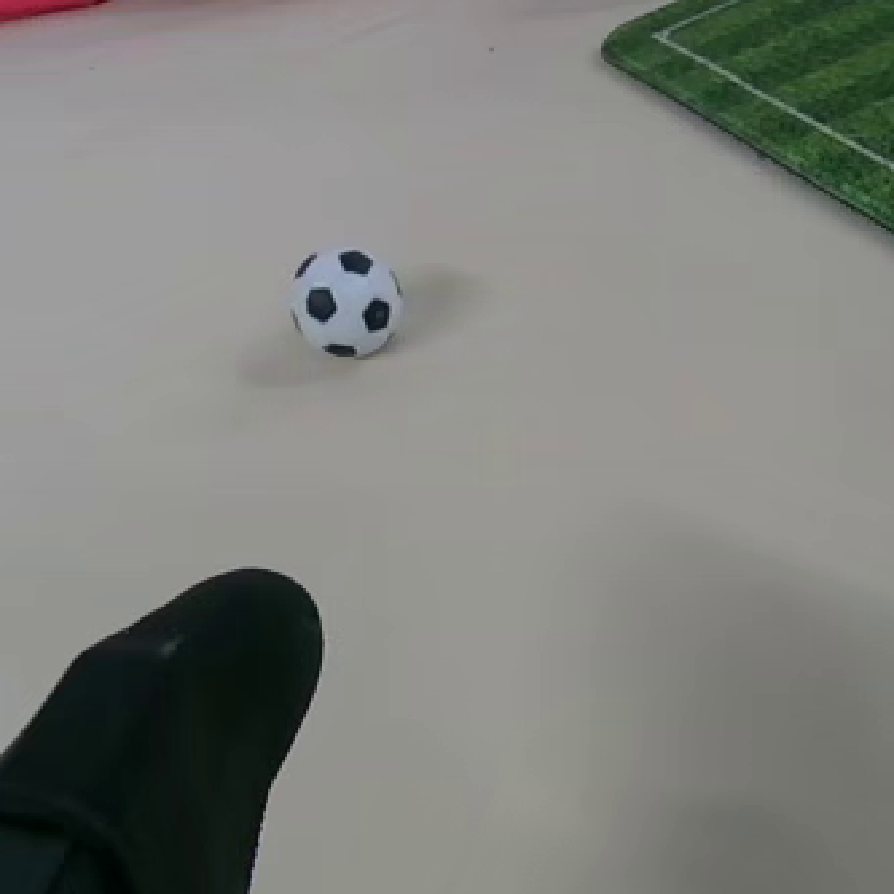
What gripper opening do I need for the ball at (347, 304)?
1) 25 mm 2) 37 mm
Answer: 1)
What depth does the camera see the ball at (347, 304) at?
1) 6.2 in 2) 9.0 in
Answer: 2)
